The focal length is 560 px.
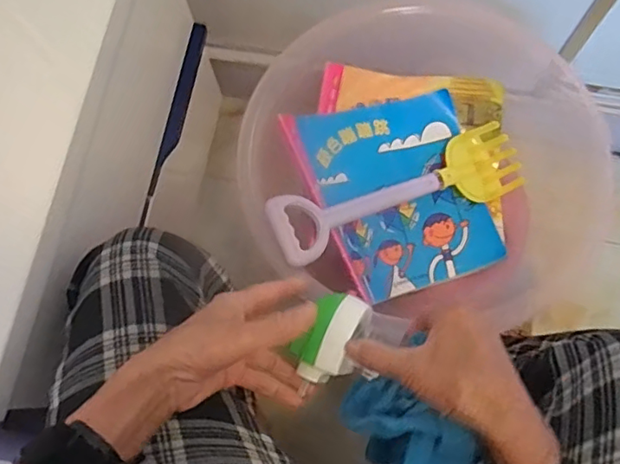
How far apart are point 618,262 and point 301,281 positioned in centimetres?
61.9

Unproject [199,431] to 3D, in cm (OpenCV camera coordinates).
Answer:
(-8.0, 14.5, 40.9)

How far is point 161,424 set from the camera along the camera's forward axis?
40.0cm

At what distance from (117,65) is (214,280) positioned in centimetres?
21.9

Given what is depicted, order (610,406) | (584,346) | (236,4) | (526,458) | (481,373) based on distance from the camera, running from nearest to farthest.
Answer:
(526,458) → (481,373) → (610,406) → (584,346) → (236,4)

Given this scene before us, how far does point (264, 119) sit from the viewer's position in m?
0.585

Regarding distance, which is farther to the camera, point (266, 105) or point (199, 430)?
point (266, 105)

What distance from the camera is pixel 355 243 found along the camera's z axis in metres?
0.612

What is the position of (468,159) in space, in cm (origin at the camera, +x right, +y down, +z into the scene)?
(19.3, -8.8, 68.8)

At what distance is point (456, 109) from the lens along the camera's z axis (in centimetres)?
69.0

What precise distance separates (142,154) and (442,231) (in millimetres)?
361

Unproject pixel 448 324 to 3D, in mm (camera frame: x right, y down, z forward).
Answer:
(97, 64, 390)

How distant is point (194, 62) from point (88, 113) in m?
0.278

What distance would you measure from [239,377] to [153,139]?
13.03 inches

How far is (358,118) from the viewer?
658 mm

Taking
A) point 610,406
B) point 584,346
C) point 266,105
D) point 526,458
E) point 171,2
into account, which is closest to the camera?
point 526,458

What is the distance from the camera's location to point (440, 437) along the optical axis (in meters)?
0.380

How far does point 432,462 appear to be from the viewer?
378 mm

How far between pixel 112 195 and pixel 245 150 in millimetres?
142

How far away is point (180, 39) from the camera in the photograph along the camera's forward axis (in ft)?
2.301

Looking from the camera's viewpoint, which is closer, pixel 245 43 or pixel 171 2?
pixel 171 2

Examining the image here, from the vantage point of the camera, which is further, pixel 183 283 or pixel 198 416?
pixel 183 283

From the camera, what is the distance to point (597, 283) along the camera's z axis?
87.5 centimetres
